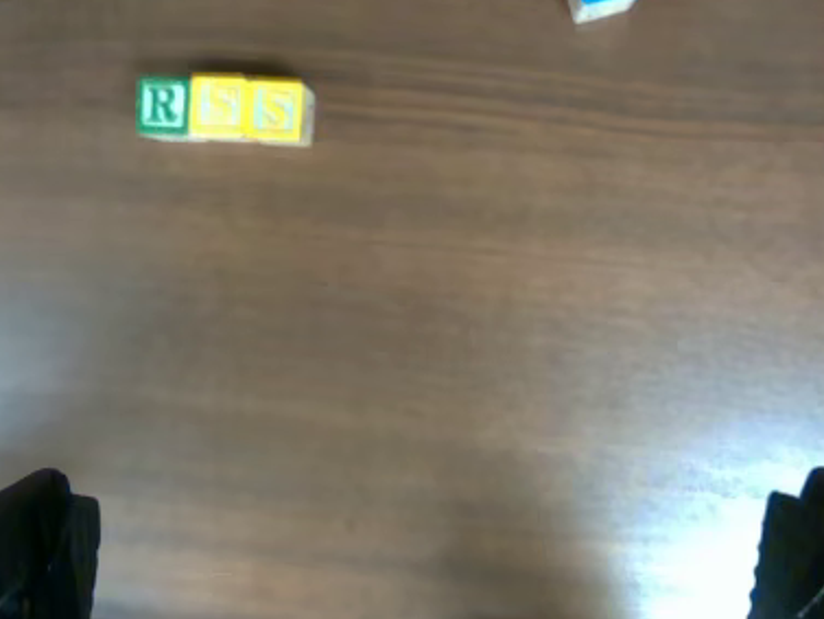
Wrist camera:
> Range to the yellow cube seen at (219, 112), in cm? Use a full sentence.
The yellow cube seen at (219, 112) is at a depth of 38.0 centimetres.
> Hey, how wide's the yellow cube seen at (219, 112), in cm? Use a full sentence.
The true width of the yellow cube seen at (219, 112) is 3.1 centimetres.
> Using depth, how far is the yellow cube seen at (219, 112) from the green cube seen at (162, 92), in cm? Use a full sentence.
Between the yellow cube seen at (219, 112) and the green cube seen at (162, 92), the distance is 3.4 centimetres.
